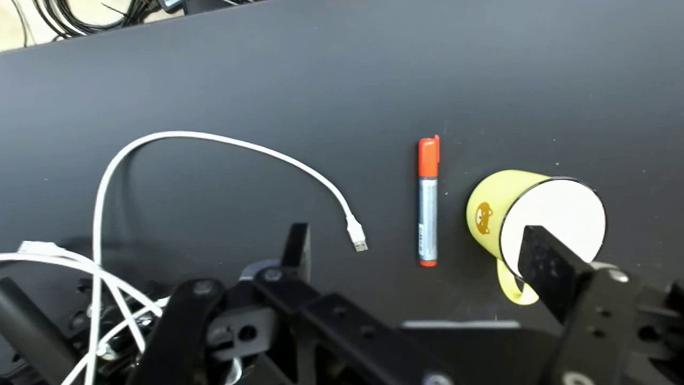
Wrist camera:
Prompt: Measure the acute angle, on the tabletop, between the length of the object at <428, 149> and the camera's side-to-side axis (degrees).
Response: 88°

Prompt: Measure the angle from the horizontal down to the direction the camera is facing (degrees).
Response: 76°

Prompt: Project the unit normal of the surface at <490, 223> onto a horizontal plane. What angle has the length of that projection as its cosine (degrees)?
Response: 4°

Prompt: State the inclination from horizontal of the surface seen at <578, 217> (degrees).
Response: 4°

